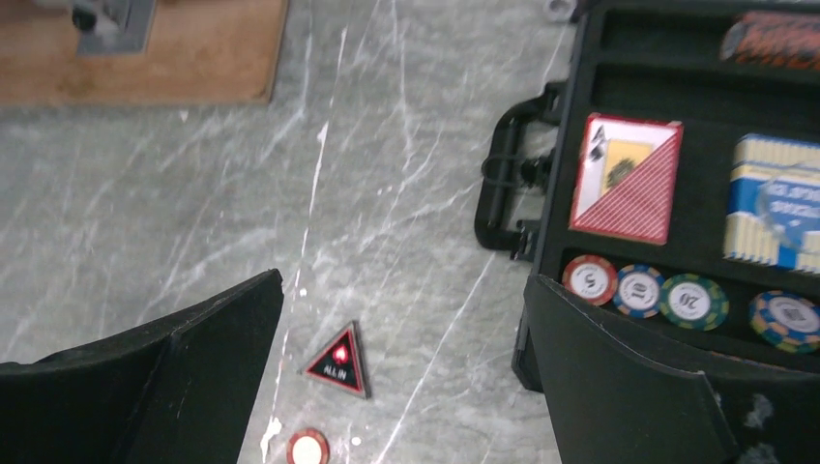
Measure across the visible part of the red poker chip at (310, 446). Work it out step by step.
Real span ~ 3.8 cm
Edge pixels: (287, 446), (328, 446)
Span in the image = 328 - 287 = 41 px
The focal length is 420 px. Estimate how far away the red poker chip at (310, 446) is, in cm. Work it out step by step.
Depth = focal length * real span / span in the image = 420 * 3.8 / 41 = 38.9 cm
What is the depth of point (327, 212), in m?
0.418
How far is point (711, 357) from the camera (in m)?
0.077
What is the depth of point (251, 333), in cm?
12.5
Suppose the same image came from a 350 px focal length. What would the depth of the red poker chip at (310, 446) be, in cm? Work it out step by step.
Depth = focal length * real span / span in the image = 350 * 3.8 / 41 = 32.4 cm
